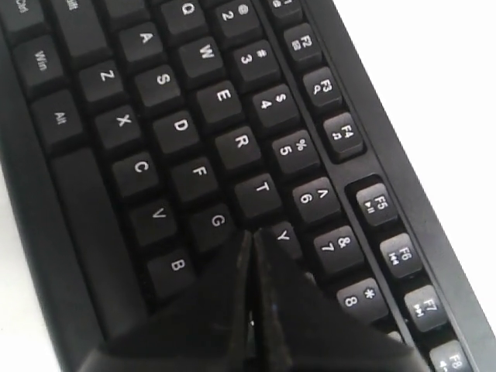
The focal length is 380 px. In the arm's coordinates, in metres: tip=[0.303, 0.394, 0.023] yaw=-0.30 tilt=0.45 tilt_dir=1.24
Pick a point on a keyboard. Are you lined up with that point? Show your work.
Keyboard: at (179, 132)
Spot straight below the gripper: (251, 273)
Error right in the picture ≈ -0.026 m
Error up in the picture ≈ 0.048 m
Picture right, in the arm's axes = (cos(yaw), sin(yaw)) = (cos(-0.30), sin(-0.30)) = (0.955, -0.296)
Picture up, in the arm's axes = (-sin(yaw), cos(yaw)) = (0.296, 0.955)
Move = error right × picture right + error up × picture up = -0.026 × (0.955, -0.296) + 0.048 × (0.296, 0.955) = (-0.011, 0.054) m
Target = tip + move = (0.303, 0.394) + (-0.011, 0.054) = (0.292, 0.448) m
Length of the move = √((-0.011)² + 0.054²) = 0.055 m
Lined up (within 0.02 m)? 0.055 ≥ 0.02, so no
